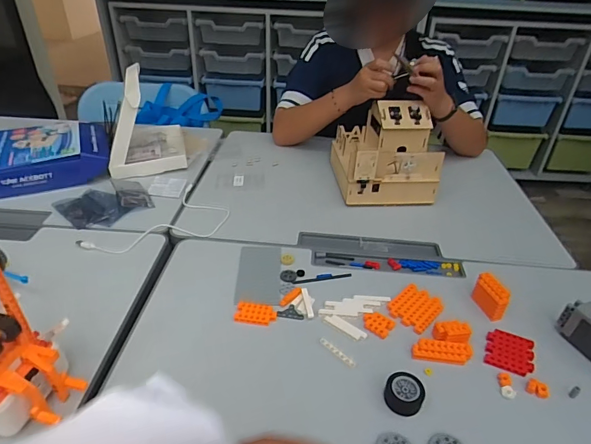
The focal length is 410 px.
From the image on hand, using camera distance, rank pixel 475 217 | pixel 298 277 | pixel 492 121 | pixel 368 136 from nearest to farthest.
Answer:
pixel 298 277
pixel 368 136
pixel 475 217
pixel 492 121

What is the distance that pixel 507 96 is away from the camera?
1.933 m

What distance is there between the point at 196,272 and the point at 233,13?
5.043 feet

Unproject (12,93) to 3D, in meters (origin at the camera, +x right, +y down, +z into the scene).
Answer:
(-1.144, -0.520, 1.662)

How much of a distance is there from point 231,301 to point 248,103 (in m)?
1.581

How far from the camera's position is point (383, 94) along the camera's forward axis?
2.674 feet

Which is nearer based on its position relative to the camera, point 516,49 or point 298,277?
point 298,277

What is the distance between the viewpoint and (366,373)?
0.495m

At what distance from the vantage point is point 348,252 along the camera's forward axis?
69.4cm

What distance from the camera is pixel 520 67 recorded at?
1.859 metres

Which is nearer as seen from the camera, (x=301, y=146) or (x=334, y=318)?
(x=334, y=318)

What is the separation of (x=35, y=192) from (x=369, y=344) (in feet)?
2.238

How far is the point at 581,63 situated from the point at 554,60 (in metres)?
0.134

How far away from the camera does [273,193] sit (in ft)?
2.784

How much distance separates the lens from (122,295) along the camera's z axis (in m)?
0.590

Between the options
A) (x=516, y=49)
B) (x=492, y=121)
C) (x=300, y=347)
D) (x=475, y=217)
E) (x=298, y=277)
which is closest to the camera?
(x=300, y=347)

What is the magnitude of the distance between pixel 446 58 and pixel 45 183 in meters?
0.937

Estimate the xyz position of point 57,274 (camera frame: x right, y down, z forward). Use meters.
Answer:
(-0.351, 0.077, 0.606)

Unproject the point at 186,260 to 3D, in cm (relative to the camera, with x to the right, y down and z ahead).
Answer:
(-17.3, 6.1, 65.4)

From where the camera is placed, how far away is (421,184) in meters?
0.805

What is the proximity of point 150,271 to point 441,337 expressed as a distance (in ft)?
1.398

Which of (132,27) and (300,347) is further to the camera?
(132,27)

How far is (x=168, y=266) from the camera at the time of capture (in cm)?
64.0
